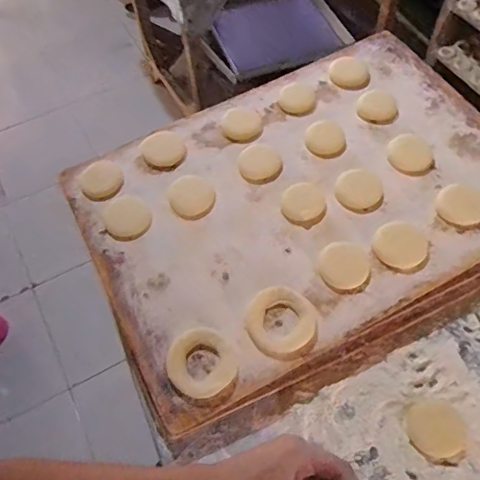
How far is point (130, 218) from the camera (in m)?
0.676
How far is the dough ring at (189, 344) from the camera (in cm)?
57.6
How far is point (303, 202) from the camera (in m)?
0.674
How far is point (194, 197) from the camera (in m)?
0.695
